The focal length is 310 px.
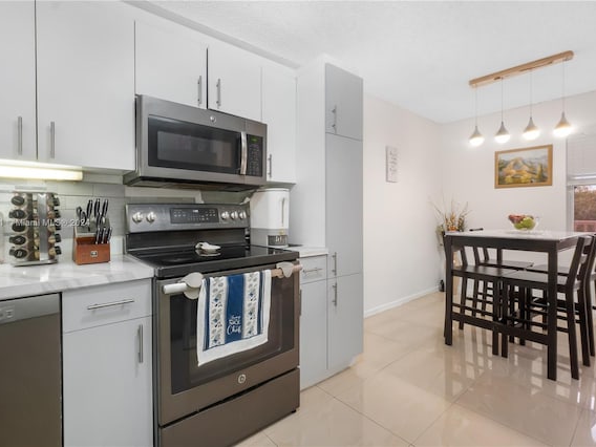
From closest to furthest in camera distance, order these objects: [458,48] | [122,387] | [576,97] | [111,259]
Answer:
[122,387]
[111,259]
[458,48]
[576,97]

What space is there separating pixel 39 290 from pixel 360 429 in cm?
167

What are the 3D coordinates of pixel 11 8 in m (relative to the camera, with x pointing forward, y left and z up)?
(1.29, 1.23, 0.92)

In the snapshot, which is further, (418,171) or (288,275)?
(418,171)

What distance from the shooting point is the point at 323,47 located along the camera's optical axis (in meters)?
2.38

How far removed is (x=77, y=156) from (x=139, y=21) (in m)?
0.81

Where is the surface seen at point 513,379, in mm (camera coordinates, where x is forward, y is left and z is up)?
(2175, -1504, -1090)

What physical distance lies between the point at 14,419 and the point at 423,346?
2.70 m

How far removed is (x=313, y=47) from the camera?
2.36 meters

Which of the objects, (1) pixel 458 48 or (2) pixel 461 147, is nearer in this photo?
(1) pixel 458 48

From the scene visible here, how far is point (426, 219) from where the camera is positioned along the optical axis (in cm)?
440

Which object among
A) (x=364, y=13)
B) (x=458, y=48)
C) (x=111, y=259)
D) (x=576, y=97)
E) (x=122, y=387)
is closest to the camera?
(x=122, y=387)

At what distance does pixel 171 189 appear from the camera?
6.72 feet

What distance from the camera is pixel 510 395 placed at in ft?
6.53

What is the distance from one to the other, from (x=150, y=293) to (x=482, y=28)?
275 cm

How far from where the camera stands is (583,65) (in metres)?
2.81

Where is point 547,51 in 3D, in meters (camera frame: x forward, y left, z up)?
(2.55, -2.03, 1.40)

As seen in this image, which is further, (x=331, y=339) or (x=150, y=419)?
(x=331, y=339)

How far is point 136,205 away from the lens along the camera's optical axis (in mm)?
1780

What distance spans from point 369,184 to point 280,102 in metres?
1.62

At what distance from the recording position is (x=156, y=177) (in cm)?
165

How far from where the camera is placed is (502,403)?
1.91m

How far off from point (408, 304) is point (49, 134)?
388cm
